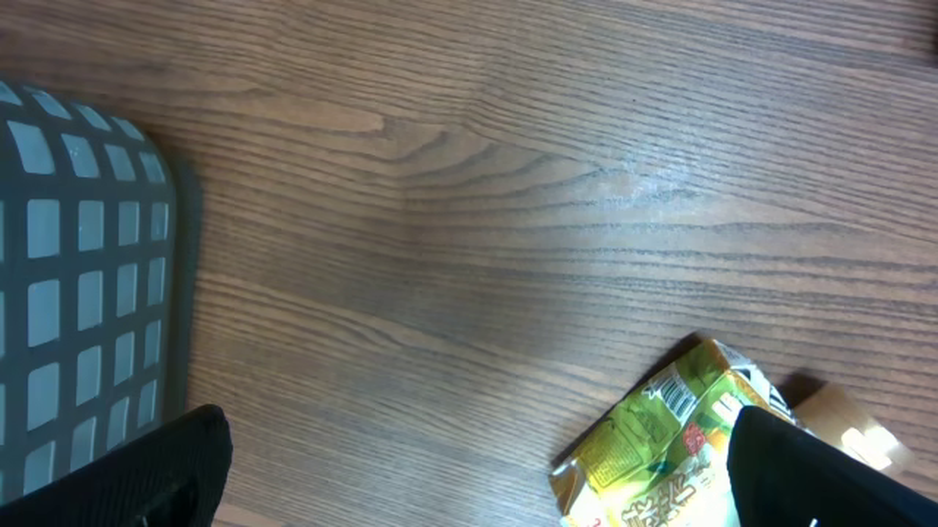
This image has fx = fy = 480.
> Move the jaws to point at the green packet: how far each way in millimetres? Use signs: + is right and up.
[92, -145]
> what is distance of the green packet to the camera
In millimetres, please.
257
